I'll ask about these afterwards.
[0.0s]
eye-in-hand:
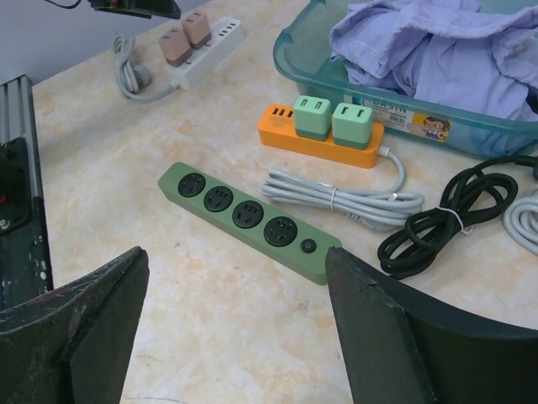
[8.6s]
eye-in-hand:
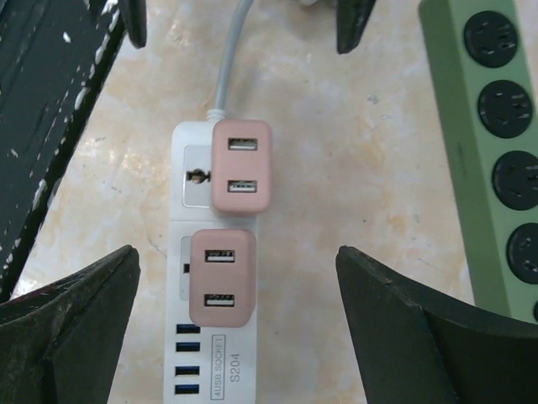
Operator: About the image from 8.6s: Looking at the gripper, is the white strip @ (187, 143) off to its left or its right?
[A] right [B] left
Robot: [B] left
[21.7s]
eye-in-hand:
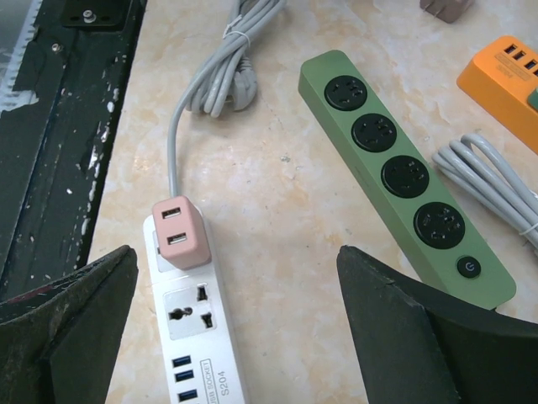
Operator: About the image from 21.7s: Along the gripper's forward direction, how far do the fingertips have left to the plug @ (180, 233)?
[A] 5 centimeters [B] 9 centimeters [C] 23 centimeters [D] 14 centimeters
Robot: [A] 5 centimeters
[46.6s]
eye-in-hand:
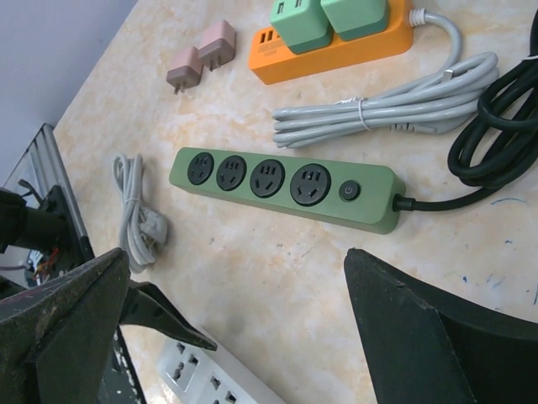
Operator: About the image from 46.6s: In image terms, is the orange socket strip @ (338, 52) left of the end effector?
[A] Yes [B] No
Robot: [B] No
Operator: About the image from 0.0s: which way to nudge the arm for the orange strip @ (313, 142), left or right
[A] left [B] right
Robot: [B] right
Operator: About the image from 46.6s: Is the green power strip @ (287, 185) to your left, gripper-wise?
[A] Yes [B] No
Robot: [B] No
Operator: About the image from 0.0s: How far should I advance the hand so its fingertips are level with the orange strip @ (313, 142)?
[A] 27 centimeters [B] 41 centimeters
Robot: [A] 27 centimeters
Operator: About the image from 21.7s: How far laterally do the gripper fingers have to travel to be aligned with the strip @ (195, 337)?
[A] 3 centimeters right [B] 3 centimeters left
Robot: [B] 3 centimeters left
